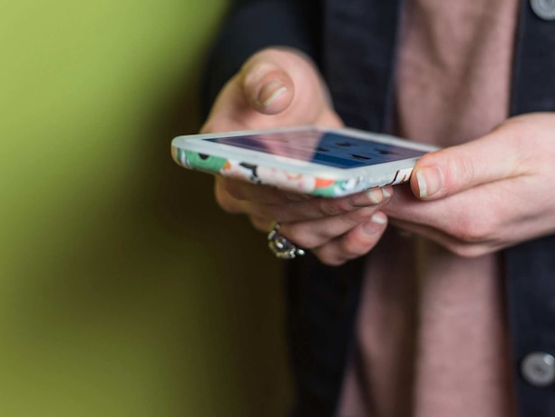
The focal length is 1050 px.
Question: What's the end-to-end length of the phone screen, in mm?
Answer: It's 113mm long.

Question: Distance of the smartphone from the lens, in mm?
Answer: 496mm from the camera.

